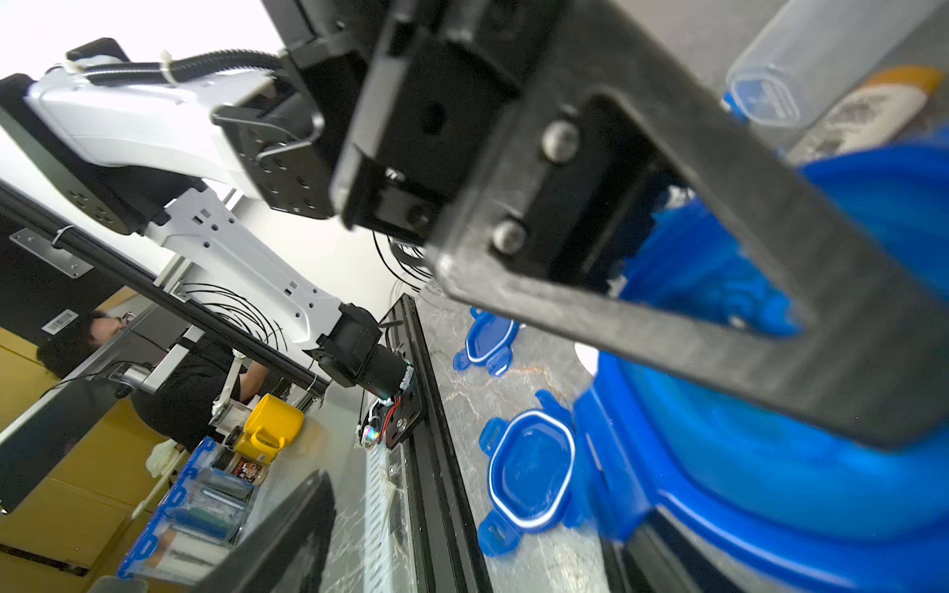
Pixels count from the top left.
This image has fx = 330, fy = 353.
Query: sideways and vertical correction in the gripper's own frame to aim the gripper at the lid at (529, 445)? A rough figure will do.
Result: Go 5 cm right and 14 cm down.
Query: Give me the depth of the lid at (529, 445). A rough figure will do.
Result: Close to 28 cm.
